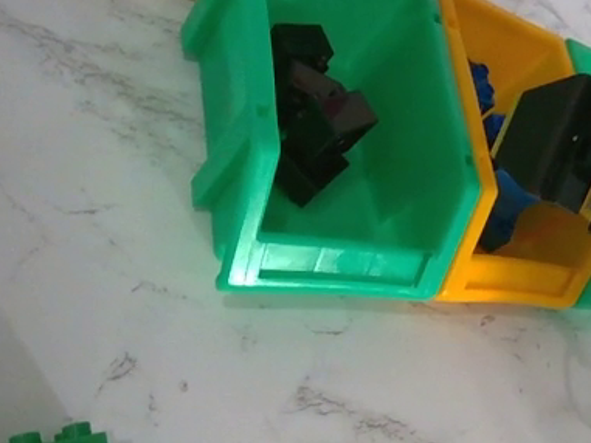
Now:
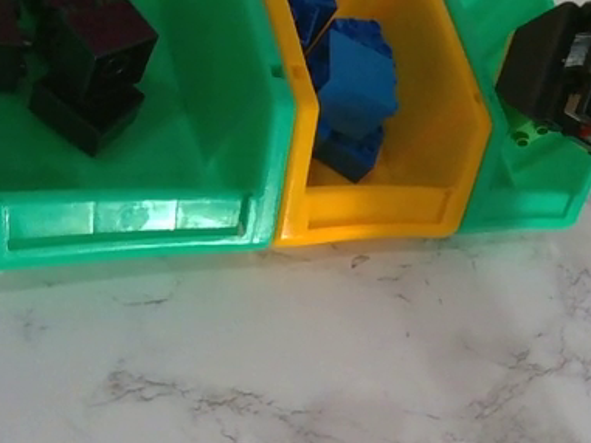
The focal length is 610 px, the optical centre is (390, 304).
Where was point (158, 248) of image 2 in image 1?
[353, 290]
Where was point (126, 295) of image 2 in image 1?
[314, 324]
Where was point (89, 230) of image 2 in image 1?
[311, 268]
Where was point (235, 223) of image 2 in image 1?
[412, 277]
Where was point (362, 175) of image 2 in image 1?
[496, 247]
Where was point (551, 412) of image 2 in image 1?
out of view
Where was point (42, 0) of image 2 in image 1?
[287, 82]
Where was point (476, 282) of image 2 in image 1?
[578, 352]
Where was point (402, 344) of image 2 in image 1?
[516, 398]
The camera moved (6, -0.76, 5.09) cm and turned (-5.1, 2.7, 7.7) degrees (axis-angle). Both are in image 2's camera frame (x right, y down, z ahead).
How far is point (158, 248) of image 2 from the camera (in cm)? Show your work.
In image 1: (353, 290)
Lens distortion: small
Without the rotation = (353, 290) rotated by (5.1, -2.7, -7.7) degrees = (319, 242)
Disparity in x = 319 - 158 = 161 px
Pixels from centre = 319 - 390 = -71 px
Depth = (focal length · move right - pixels from centre · move ahead) / disparity = (610 · 6 - (-71) · 5.09) / 161 = (3660 - (-361.39)) / 161 = 4021.39 / 161 = 25.0 cm
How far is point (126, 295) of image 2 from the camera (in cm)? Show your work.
In image 1: (314, 324)
Lens distortion: small
Without the rotation = (314, 324) rotated by (5.1, -2.7, -7.7) degrees = (284, 282)
Disparity in x = 284 - 126 = 158 px
Pixels from centre = 284 - 390 = -106 px
Depth = (focal length · move right - pixels from centre · move ahead) / disparity = (610 · 6 - (-106) · 5.09) / 158 = (3660 - (-539.54)) / 158 = 4199.54 / 158 = 26.6 cm
